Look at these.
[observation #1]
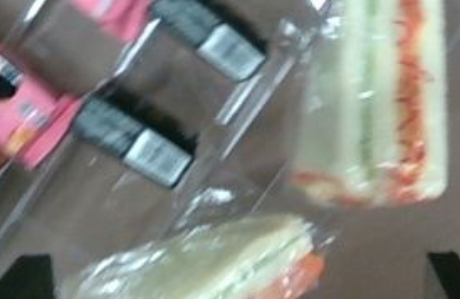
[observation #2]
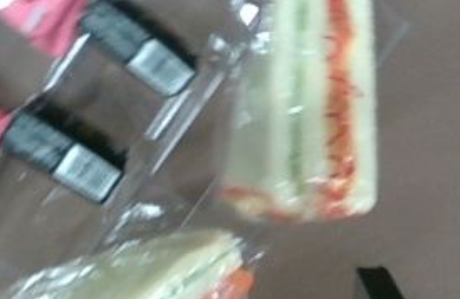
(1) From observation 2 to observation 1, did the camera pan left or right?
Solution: Left.
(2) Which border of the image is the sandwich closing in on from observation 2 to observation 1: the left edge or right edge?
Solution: Right edge.
